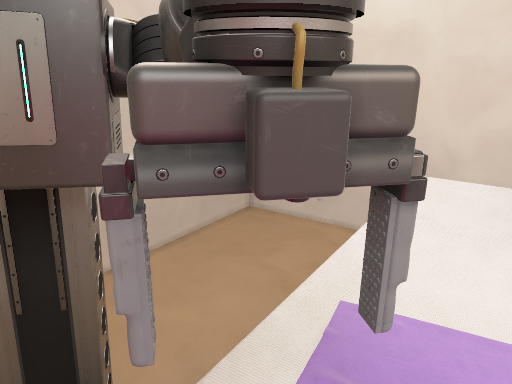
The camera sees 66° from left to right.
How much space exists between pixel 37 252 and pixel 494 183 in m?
2.508

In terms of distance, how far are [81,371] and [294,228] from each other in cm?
219.3

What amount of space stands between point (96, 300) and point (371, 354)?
58.9 cm

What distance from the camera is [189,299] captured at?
6.468 feet

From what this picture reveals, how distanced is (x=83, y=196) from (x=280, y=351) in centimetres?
49.4

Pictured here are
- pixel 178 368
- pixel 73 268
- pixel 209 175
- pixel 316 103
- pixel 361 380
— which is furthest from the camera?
pixel 178 368

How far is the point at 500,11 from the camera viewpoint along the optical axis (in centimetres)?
222.3

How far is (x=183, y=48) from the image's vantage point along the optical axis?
227 millimetres

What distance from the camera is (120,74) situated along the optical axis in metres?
0.553

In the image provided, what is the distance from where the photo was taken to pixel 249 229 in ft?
9.526

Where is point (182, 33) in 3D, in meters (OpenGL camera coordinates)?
(-0.042, 0.091, -0.227)

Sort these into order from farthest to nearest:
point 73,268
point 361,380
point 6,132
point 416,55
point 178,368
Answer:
point 416,55, point 178,368, point 73,268, point 6,132, point 361,380

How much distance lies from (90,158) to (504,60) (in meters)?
2.471

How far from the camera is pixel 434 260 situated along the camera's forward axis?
740 mm

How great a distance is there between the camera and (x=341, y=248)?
780mm

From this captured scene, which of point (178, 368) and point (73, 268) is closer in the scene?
point (73, 268)

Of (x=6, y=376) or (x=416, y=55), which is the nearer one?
(x=6, y=376)

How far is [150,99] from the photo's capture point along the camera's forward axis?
13.4 cm

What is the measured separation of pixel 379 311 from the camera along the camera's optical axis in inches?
7.93

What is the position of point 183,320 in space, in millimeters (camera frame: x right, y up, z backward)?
(-329, -582, -1801)

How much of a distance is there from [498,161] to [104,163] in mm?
2706

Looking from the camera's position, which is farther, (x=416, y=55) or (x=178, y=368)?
(x=416, y=55)

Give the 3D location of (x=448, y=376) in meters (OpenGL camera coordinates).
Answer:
(0.216, -0.207, -0.447)
